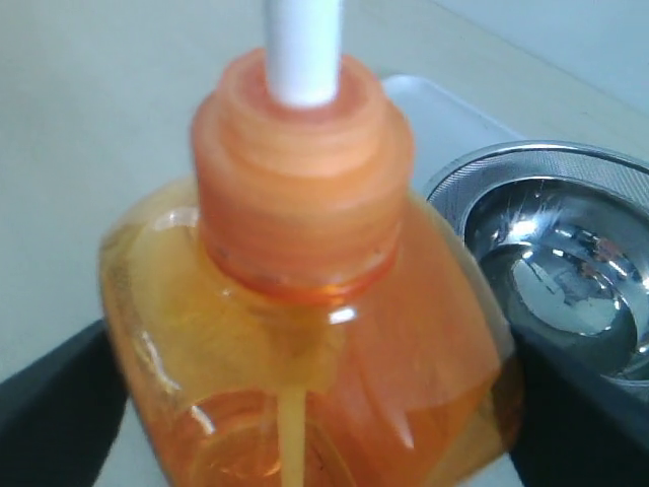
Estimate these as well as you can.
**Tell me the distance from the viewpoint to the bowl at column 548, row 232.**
321 millimeters

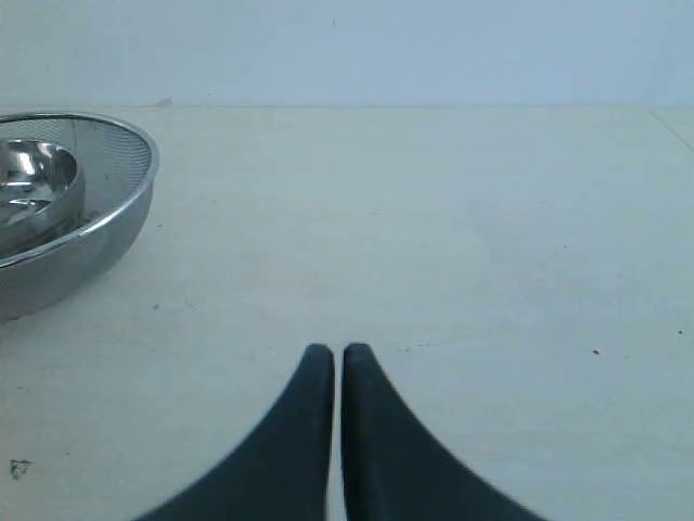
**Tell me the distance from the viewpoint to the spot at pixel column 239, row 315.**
367 millimeters

